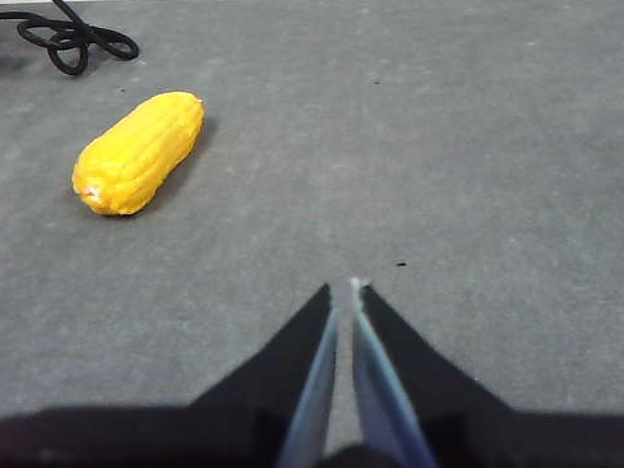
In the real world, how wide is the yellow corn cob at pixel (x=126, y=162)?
About 45 millimetres.
